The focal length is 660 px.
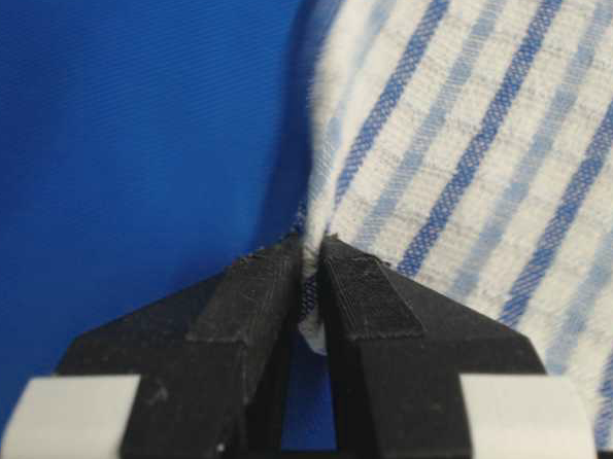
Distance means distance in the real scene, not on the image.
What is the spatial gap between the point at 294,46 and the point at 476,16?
0.157ft

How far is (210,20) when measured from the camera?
0.540ft

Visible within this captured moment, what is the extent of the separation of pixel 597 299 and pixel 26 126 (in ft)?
0.482

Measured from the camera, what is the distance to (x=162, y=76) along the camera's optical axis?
6.42 inches

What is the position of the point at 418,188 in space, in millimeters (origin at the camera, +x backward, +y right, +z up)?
(-161, 28, 10)

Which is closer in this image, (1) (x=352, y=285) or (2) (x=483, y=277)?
(1) (x=352, y=285)

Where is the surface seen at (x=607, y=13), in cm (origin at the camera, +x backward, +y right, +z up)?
(-16.7, 7.7, 5.5)

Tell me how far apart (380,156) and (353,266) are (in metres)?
0.048

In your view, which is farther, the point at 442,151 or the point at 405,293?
the point at 442,151

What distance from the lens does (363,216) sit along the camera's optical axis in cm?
16.0

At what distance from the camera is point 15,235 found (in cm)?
15.7

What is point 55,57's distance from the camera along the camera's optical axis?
16.8cm

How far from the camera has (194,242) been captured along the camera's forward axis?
150 millimetres

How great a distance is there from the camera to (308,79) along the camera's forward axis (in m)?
0.163

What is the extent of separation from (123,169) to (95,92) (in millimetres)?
23

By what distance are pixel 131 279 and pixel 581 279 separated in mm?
107

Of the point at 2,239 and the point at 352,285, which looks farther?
the point at 2,239

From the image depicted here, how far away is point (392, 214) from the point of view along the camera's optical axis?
16.0 cm

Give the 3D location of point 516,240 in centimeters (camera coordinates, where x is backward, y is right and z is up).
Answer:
(-15.9, 5.1, -0.3)

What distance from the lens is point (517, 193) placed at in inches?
6.34
